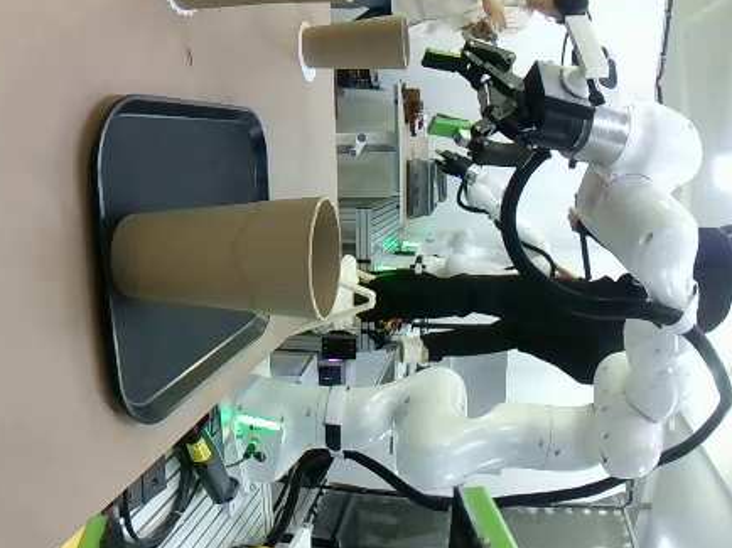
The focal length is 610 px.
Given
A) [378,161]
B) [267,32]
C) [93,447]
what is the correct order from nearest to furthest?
[93,447] → [267,32] → [378,161]

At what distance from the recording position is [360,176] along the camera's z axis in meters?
2.89

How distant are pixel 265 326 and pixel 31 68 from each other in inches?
18.35

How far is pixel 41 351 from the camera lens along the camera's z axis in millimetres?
351

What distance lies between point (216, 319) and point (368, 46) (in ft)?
1.60

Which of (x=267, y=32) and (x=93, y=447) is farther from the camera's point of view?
(x=267, y=32)

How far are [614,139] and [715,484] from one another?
10.007ft

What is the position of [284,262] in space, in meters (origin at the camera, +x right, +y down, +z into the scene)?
(-0.051, -0.008, 0.381)

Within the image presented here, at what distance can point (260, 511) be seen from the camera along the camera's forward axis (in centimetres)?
111.9

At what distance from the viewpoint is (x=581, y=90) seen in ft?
1.89

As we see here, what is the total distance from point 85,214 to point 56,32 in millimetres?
130

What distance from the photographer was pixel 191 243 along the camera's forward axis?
0.40 meters

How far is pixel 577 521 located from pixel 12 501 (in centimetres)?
376.7

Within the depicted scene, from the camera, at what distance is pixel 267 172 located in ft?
2.46

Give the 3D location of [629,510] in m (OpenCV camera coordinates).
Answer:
(1.747, 1.493, 3.529)

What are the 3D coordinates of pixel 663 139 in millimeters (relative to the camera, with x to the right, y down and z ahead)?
(336, -151, 624)

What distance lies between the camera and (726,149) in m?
2.99

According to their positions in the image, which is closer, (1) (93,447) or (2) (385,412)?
(1) (93,447)

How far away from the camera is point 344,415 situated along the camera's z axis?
0.98 m

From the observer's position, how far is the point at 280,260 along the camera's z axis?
15.04 inches

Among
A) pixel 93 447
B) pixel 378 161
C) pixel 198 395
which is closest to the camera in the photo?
pixel 93 447

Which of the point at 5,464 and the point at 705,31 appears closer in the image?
the point at 5,464

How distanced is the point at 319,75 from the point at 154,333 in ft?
2.40
